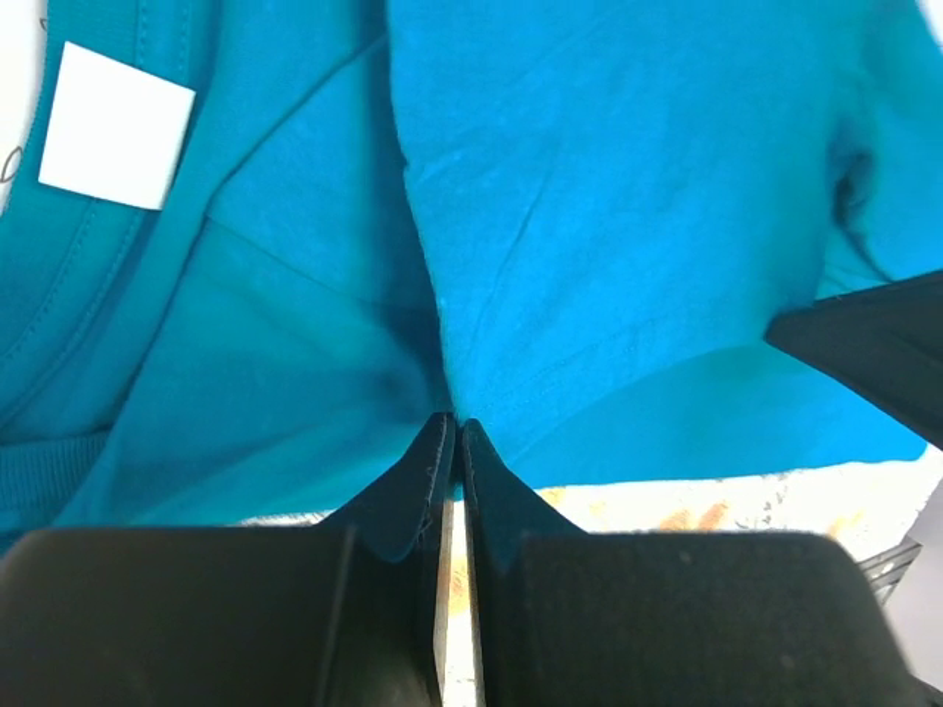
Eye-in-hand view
Hey, is the white label @ [120, 118] within 15 centimeters of your fingertips right now?
(A) No
(B) Yes
Answer: (B) Yes
Estimate the left/right move needed to align the gripper with the blue fabric @ [538, 217].
(A) left: 2.4 centimeters
(B) right: 2.4 centimeters
Answer: (B) right: 2.4 centimeters
What forward advance puts the fingertips level with the blue fabric @ [538, 217]?
(A) 1.6 centimeters
(B) 3.1 centimeters
(C) 5.8 centimeters
(D) 0.8 centimeters
Answer: (C) 5.8 centimeters
